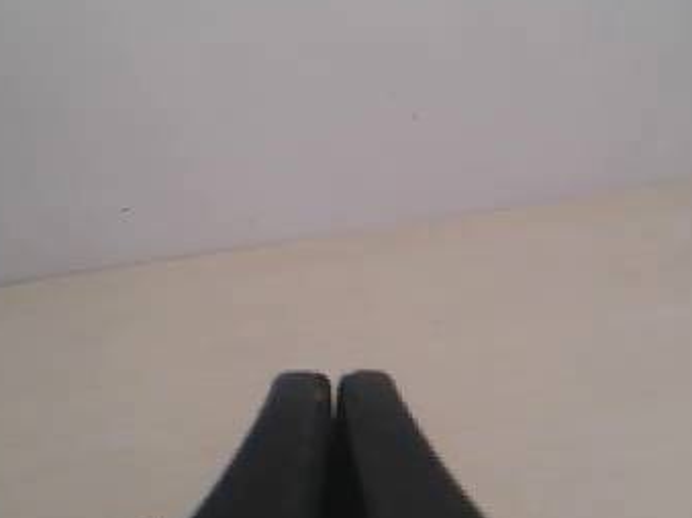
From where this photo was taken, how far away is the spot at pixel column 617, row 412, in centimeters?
49.1
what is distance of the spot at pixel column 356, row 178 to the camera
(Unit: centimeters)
68.2
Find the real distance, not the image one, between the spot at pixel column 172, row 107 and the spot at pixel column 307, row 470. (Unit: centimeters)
57.5
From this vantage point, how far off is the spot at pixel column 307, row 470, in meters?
0.094
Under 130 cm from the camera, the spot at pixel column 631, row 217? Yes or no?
yes
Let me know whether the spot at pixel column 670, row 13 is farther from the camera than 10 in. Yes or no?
yes
